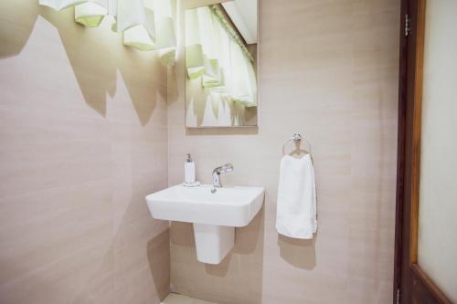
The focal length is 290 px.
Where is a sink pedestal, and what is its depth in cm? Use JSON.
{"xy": [213, 242], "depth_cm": 145.9}
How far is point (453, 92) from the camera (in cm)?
96.8
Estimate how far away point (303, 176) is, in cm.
144.5
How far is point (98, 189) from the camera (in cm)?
128.7
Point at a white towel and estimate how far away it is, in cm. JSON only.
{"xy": [296, 198], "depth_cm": 144.5}
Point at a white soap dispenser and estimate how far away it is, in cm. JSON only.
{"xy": [189, 171], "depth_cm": 163.7}
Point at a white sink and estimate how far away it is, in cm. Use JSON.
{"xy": [208, 214], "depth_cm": 125.6}
